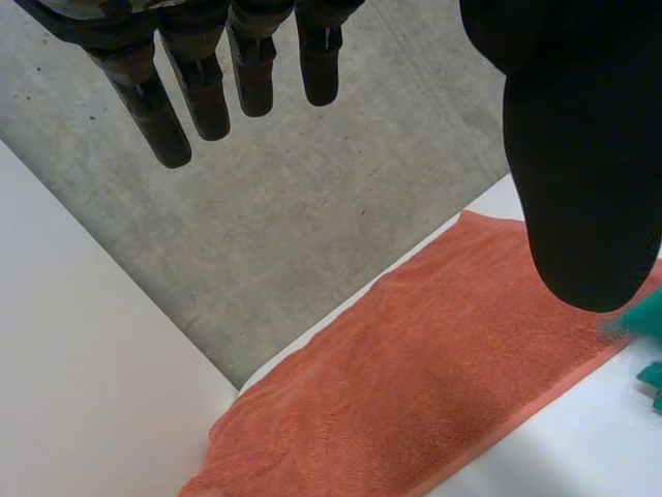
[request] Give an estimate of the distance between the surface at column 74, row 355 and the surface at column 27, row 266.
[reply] ~12.4cm
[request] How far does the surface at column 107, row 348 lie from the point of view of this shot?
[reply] ~48.8cm
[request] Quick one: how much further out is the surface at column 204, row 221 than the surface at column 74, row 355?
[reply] ~21.3cm
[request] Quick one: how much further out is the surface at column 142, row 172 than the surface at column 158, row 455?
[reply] ~19.0cm
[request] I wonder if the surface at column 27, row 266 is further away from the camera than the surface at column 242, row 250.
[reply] No
